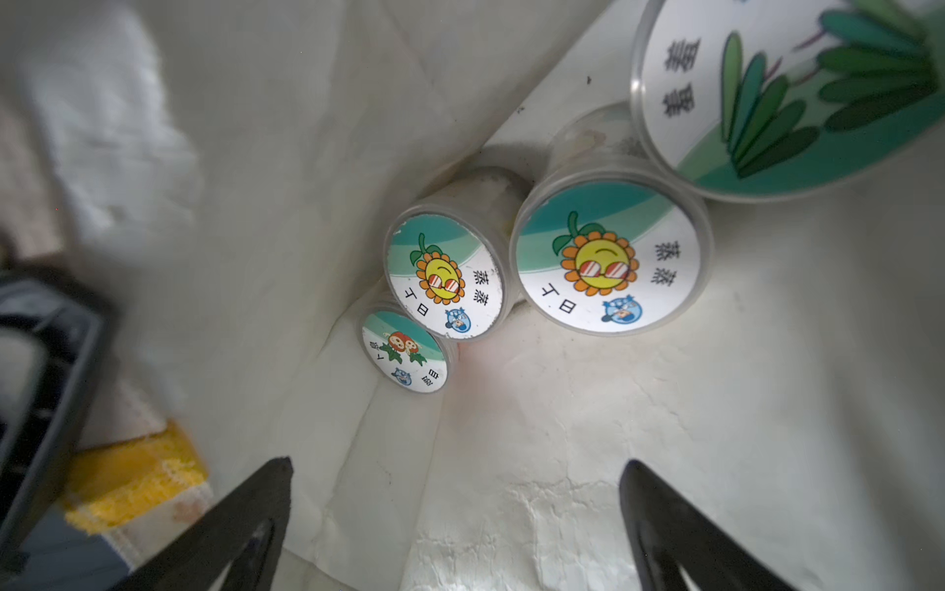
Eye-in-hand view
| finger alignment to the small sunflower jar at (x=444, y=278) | 1.0 centimetres to the left / 1.0 centimetres up |
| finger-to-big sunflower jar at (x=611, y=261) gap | 10.4 centimetres |
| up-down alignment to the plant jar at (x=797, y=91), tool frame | 9.3 centimetres up |
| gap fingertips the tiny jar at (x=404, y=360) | 16.2 centimetres |
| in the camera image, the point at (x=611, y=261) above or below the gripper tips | above |
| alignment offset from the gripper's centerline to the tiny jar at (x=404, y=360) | 4.3 centimetres to the left / 6.8 centimetres down |
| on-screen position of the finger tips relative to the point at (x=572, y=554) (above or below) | above |
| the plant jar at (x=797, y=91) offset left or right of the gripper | 9.7 centimetres to the right |
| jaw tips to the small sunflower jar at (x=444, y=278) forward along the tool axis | 10.8 centimetres |
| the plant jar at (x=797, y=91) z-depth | 9.6 centimetres |
